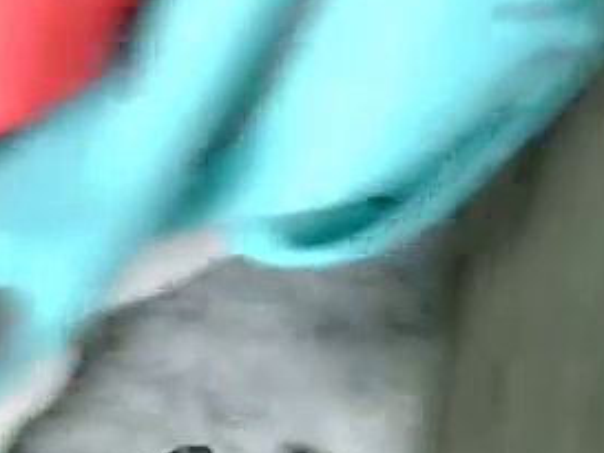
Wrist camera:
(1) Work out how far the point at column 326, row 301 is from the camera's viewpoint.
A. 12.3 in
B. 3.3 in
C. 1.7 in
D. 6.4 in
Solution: D
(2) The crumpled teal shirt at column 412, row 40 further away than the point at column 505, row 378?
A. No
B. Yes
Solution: A
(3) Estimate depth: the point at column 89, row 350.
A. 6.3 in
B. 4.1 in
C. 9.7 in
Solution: A
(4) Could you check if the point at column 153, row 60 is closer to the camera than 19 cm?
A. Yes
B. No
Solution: A
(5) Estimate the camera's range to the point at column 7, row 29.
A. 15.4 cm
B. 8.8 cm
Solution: B
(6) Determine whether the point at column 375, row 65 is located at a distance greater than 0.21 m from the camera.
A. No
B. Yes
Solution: A
